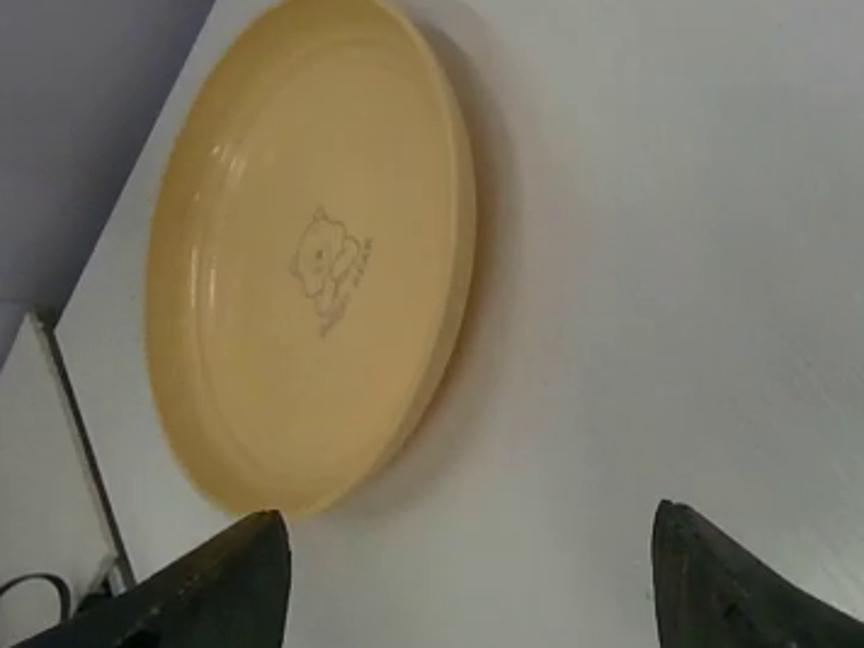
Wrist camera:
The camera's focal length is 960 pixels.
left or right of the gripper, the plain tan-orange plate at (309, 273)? left
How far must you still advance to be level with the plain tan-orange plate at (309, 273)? 0.198 meters
